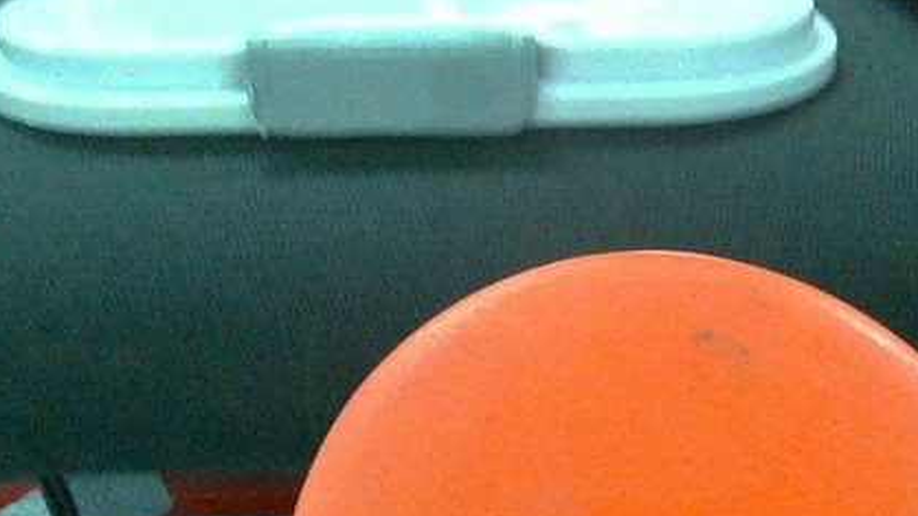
| length of the grey latch seen at 354,80 | 64 millimetres |
| the grey latch seen at 354,80 depth | 193 millimetres |
| estimated width of the grey latch seen at 354,80 | 23 millimetres |
